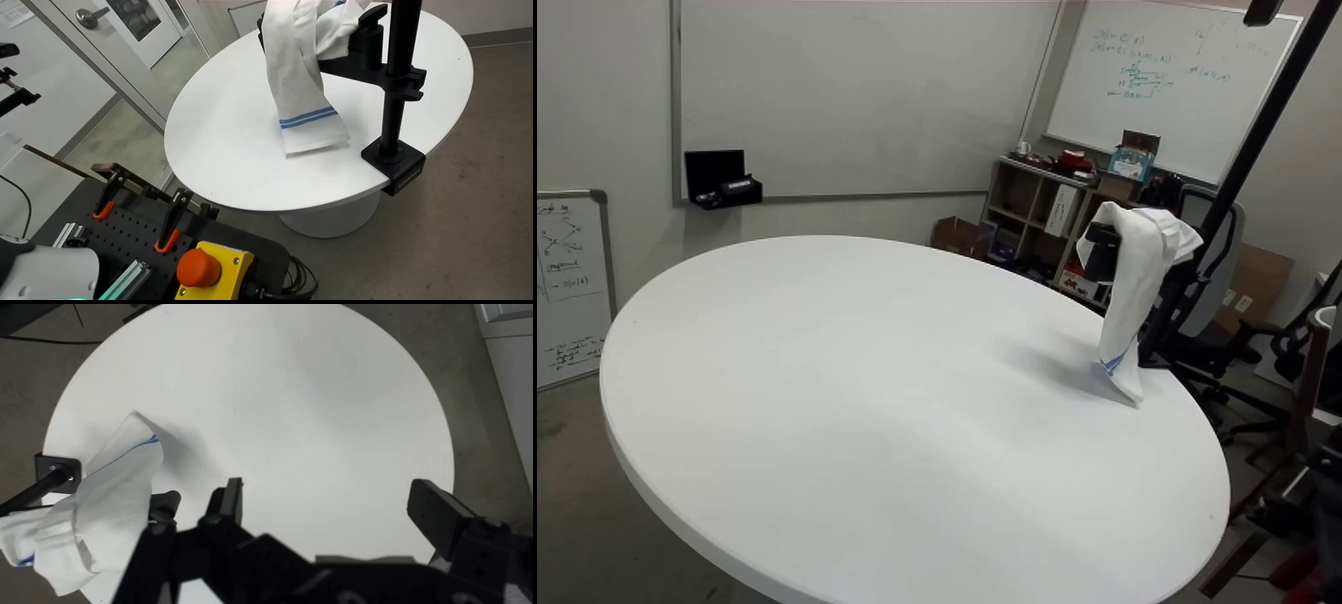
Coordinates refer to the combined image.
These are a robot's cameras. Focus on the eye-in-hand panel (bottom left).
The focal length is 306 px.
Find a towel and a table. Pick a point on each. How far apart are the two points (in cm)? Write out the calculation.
Towel: pixel (116, 504), depth ≈ 41.5 cm
Table: pixel (291, 395), depth ≈ 61.8 cm
Difference in the image plane ≈ 31.5 cm
Depth difference = 61.8 − 41.5 = 20.3 cm
Distance = √(difference in the image plane² + depth difference²) = √(31.5² + 20.3²) = 37.5 cm
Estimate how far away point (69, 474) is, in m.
0.626
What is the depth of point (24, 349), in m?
1.228
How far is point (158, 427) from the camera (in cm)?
62.4
